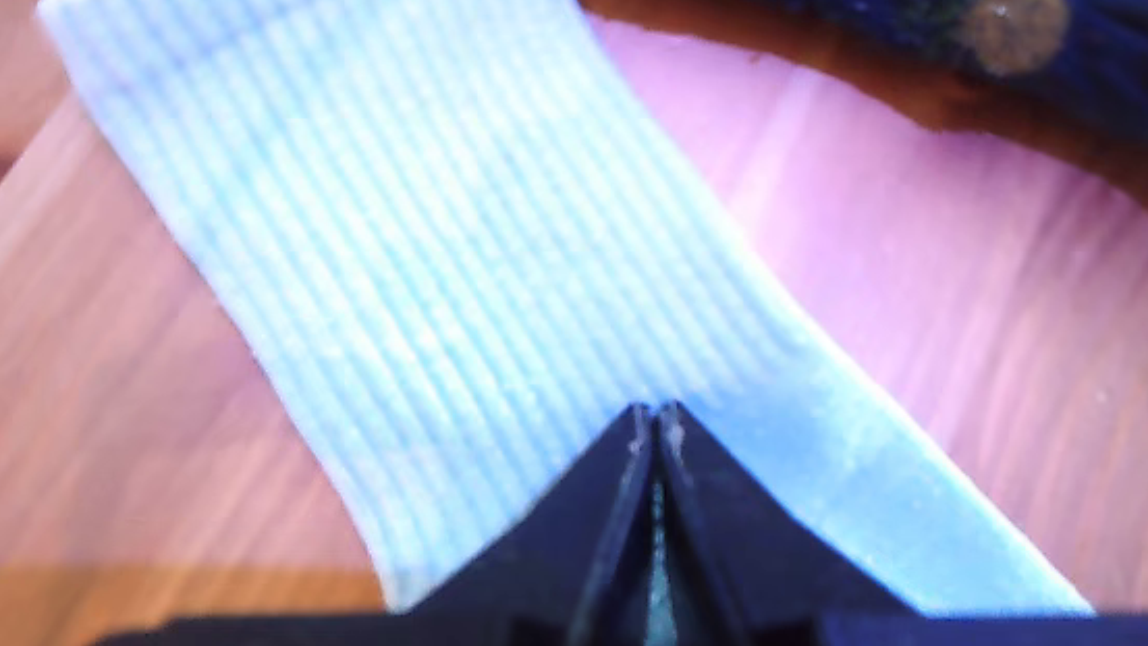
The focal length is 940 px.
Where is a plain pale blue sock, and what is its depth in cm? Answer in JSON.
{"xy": [445, 237], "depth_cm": 13.5}
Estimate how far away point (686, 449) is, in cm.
11.4
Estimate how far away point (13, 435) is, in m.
0.124
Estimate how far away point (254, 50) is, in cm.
13.8
